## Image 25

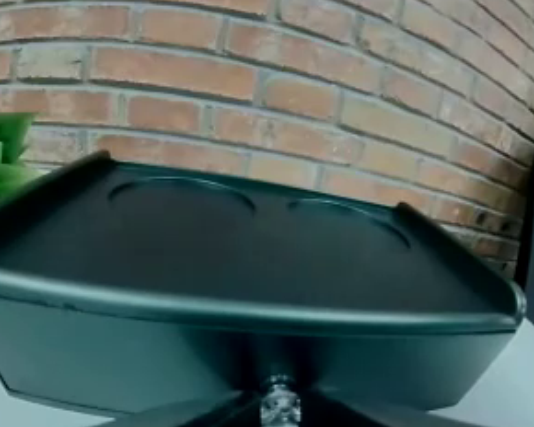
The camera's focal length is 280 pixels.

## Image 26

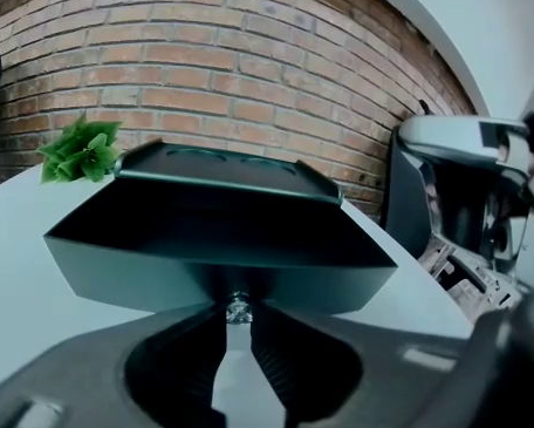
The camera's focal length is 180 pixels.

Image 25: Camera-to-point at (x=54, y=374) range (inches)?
4in
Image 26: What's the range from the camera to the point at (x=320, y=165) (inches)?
23in
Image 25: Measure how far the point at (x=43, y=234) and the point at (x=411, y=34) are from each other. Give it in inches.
20in
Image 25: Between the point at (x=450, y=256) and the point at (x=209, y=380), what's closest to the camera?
The point at (x=209, y=380)
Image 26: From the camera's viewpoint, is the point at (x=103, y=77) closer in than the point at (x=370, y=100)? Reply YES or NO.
YES
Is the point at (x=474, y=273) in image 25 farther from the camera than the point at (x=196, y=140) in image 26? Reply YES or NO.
NO
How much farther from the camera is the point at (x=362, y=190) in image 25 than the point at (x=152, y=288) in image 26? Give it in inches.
14in
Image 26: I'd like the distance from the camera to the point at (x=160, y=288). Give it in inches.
4in
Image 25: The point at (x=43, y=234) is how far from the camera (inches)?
4in
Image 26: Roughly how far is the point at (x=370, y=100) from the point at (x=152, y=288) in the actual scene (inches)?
29in
